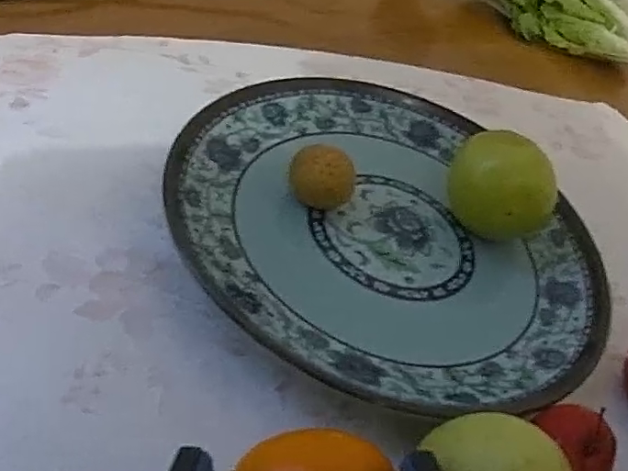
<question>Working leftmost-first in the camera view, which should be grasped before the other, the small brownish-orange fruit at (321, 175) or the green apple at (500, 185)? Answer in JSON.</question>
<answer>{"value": "the small brownish-orange fruit"}</answer>
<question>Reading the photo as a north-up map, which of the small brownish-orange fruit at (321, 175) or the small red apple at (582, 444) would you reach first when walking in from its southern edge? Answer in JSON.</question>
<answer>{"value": "the small red apple"}</answer>
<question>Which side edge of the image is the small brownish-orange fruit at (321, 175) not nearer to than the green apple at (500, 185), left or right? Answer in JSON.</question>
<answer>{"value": "right"}</answer>
